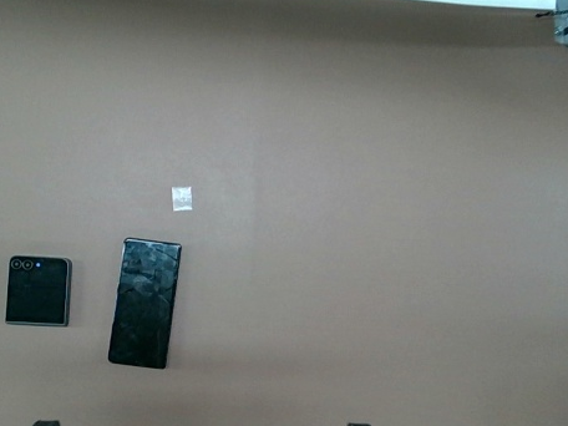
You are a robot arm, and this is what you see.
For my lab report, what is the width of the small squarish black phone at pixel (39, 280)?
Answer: The small squarish black phone at pixel (39, 280) is approximately 7.3cm in width.
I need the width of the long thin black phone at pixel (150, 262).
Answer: The width across the long thin black phone at pixel (150, 262) works out to 6.8cm.
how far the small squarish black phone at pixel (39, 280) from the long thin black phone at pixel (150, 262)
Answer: The straight-line distance between the small squarish black phone at pixel (39, 280) and the long thin black phone at pixel (150, 262) is 13.5cm.
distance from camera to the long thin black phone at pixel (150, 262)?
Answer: The range from the camera to the long thin black phone at pixel (150, 262) is 60.1cm.
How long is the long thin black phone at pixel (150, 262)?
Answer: The longest side of the long thin black phone at pixel (150, 262) is approximately 15.7cm.
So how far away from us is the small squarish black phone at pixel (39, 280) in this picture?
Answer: The small squarish black phone at pixel (39, 280) is at a depth of 58.4cm.
